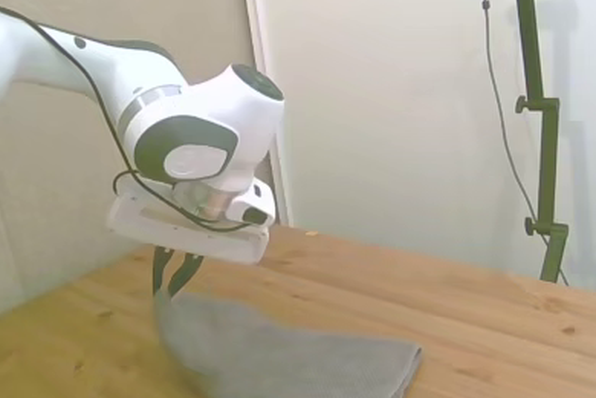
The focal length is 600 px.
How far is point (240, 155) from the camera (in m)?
0.670
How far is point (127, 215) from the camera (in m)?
0.720
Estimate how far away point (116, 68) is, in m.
0.652
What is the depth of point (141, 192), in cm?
70.8
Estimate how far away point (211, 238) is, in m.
0.759
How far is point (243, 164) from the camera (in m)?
0.681
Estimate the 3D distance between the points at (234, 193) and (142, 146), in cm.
14.4
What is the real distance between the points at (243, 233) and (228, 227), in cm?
2.2
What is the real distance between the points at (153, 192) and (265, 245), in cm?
15.9
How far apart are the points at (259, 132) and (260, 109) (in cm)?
2.9
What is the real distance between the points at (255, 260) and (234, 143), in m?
0.213
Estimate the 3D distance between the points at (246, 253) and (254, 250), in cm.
1.1
